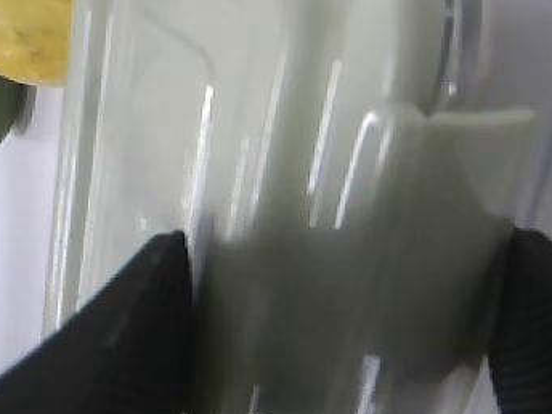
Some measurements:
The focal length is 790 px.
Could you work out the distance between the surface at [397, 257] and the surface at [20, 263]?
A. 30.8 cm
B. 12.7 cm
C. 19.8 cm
A. 30.8 cm
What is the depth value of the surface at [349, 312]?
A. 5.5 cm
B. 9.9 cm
B. 9.9 cm
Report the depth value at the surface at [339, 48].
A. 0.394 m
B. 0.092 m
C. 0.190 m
B. 0.092 m
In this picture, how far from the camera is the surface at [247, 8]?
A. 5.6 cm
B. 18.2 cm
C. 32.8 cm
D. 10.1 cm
D. 10.1 cm
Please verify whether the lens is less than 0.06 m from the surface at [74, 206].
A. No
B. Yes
A. No
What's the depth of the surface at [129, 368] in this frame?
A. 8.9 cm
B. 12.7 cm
A. 8.9 cm
